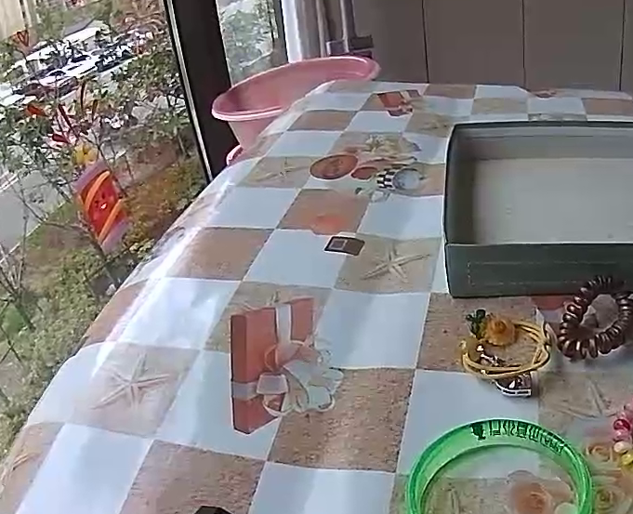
The z-distance from the camera to the spot at (116, 65) is 112.9 cm.
The spot at (202, 272) is at a depth of 40.2 cm.
The estimated depth of the spot at (319, 283) from the camera is 37.1 cm.
The camera sees the spot at (597, 302) at a depth of 30.6 cm.
Taking depth into account, the spot at (27, 62) and the spot at (597, 302) are 99.2 cm apart.
In this photo, of the spot at (332, 140) and the spot at (27, 62), the one closer to the camera is the spot at (332, 140).
The spot at (397, 88) appears at a camera distance of 71.3 cm.
As the crow flies, the spot at (397, 88) to the spot at (116, 65) is 70.6 cm.
